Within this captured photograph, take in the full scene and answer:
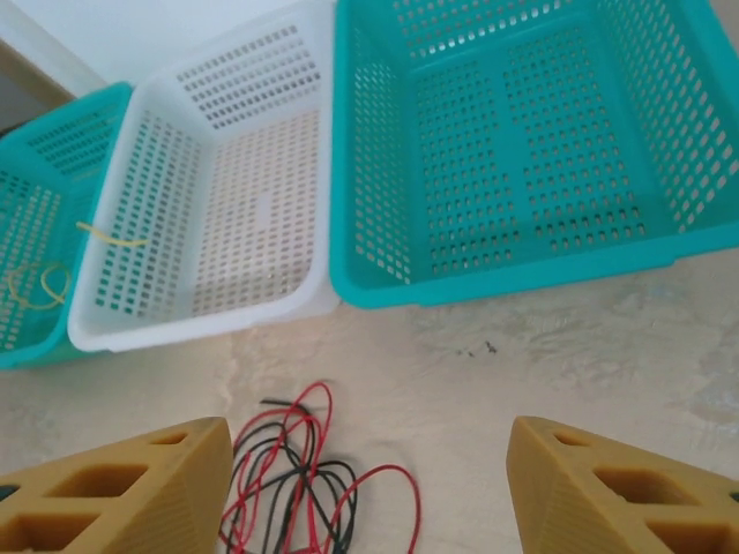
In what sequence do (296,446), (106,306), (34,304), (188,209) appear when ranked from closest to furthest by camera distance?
(296,446), (106,306), (188,209), (34,304)

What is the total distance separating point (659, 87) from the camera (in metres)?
0.331

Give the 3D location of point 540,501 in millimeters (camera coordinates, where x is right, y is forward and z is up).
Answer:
(30, 77, -39)

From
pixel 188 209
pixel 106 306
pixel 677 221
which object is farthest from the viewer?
pixel 188 209

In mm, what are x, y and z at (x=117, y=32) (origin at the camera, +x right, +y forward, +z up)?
(-325, 586, 314)

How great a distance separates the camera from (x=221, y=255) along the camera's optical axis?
507mm

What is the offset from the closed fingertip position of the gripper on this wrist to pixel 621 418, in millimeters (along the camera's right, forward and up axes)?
(171, 210, -63)

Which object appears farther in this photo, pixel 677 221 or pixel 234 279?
pixel 234 279

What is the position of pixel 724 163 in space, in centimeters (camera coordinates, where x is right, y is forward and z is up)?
(21.0, 26.5, 6.5)

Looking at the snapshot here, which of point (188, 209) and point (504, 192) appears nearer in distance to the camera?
point (504, 192)

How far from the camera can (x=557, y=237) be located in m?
0.366

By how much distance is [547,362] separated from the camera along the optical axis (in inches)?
13.23

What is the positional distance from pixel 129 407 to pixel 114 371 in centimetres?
5.6

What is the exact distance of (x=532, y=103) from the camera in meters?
0.430

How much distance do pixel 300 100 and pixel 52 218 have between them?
422 mm

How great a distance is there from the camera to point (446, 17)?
46.5 centimetres

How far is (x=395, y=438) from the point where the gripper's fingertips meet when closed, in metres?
0.282

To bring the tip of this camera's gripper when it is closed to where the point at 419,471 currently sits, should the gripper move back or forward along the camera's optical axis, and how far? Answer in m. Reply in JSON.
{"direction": "forward", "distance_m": 0.248}

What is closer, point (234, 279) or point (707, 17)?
point (707, 17)

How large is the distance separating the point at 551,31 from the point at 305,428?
44.9 centimetres

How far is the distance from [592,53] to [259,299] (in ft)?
1.302

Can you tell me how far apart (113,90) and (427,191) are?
0.419 metres

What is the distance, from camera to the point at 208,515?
3.25 inches

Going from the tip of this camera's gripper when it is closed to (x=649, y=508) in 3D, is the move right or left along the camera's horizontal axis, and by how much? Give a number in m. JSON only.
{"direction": "right", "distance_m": 0.037}

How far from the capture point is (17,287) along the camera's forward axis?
1.980 ft

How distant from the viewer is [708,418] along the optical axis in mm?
285

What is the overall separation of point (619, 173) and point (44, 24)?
69.7cm
